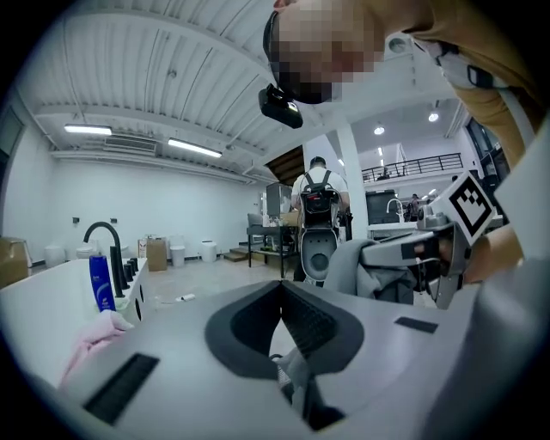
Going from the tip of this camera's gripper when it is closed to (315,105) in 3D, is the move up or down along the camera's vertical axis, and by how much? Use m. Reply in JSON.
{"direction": "up", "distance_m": 2.040}

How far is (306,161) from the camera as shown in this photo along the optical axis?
258.6 centimetres

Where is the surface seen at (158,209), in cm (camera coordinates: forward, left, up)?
(258.1, 302.7, 24.6)

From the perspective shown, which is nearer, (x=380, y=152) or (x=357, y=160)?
(x=357, y=160)

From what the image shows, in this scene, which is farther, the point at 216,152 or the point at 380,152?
the point at 380,152

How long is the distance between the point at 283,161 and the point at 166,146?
3.099m

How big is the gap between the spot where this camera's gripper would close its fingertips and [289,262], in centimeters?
268.1

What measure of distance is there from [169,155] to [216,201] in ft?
6.206

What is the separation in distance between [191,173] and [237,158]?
1408 mm

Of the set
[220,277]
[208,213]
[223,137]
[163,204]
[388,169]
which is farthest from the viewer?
[388,169]

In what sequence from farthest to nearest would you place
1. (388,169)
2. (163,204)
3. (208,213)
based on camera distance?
(388,169)
(208,213)
(163,204)

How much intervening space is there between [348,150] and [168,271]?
3942 millimetres

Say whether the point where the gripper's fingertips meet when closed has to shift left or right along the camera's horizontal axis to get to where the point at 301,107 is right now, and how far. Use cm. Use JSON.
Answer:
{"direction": "right", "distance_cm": 35.4}

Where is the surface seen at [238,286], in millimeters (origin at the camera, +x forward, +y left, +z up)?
(1706, 581, -978)

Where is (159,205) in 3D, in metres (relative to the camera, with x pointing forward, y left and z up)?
(2.601, 3.021, 0.334)

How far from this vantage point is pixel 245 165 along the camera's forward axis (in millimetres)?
3815

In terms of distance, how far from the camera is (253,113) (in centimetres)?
196.4

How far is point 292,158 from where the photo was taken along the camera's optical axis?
3306 millimetres

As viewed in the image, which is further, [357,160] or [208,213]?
[208,213]

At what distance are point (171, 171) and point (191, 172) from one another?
55.0cm

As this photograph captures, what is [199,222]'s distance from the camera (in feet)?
11.021

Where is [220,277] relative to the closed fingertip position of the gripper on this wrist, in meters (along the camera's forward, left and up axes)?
(1.939, 1.027, -0.966)

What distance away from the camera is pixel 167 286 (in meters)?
1.425

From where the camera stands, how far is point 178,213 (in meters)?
2.945

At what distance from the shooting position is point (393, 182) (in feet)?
17.719

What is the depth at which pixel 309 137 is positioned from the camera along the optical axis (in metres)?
2.395

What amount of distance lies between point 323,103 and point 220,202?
12.013ft
